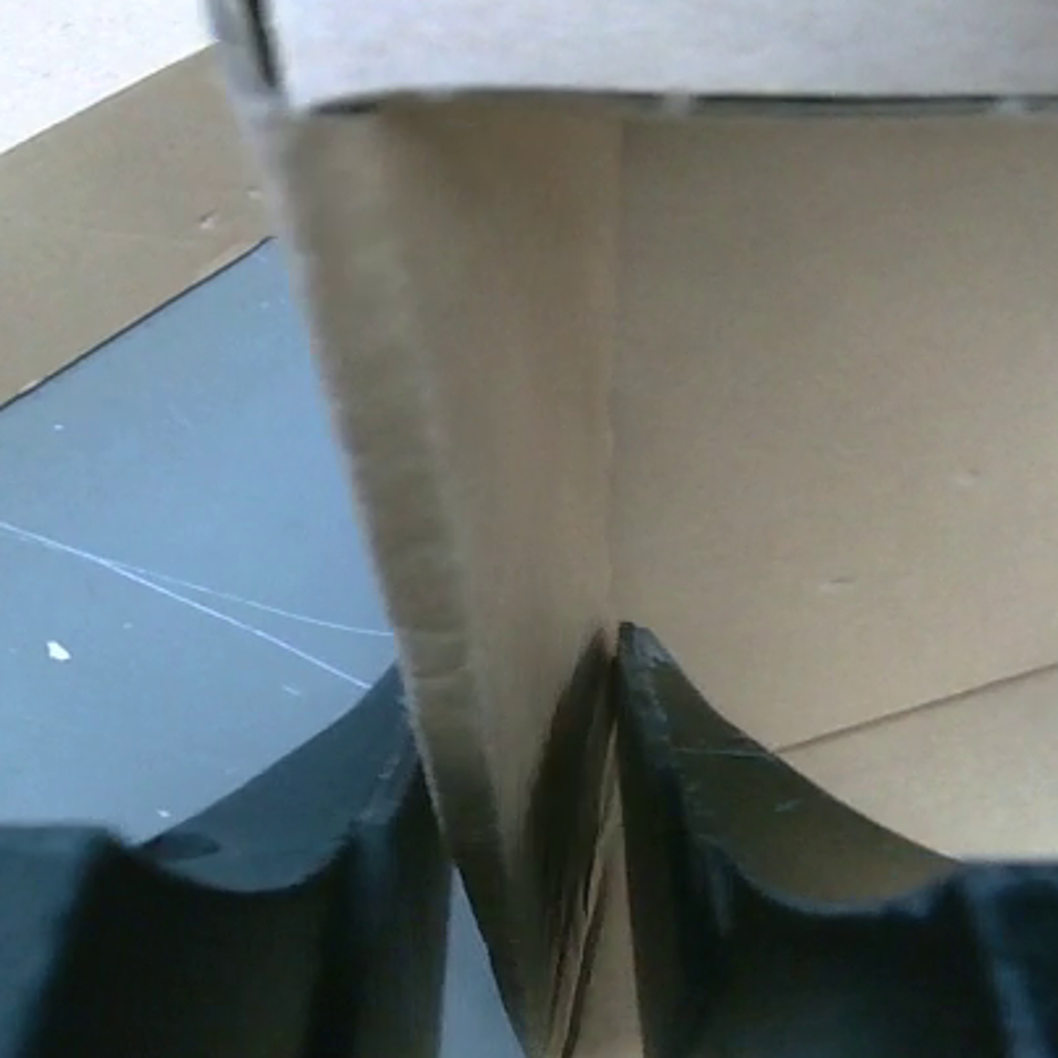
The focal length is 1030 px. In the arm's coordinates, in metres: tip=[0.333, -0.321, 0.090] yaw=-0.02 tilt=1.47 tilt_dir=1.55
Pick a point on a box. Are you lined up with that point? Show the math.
Box: at (825, 287)
Going straight down, the gripper lands at: (572, 818)
Offset right in the picture ≈ 0.047 m
Offset up in the picture ≈ 0.057 m
Picture right, in the arm's axes = (cos(yaw), sin(yaw)) = (cos(-0.02), sin(-0.02)) = (1.000, -0.020)
Picture up, in the arm's axes = (-sin(yaw), cos(yaw)) = (0.020, 1.000)
Move = offset right * picture right + offset up * picture up = 0.047 * (1.000, -0.020) + 0.057 * (0.020, 1.000) = (0.048, 0.056) m
Target = tip + move = (0.333, -0.321) + (0.048, 0.056) = (0.381, -0.265) m
Distance to move = sqrt(0.048^2 + 0.056^2) = 0.074 m
Lined up (within 0.02 m)? 0.074 >= 0.02, so no
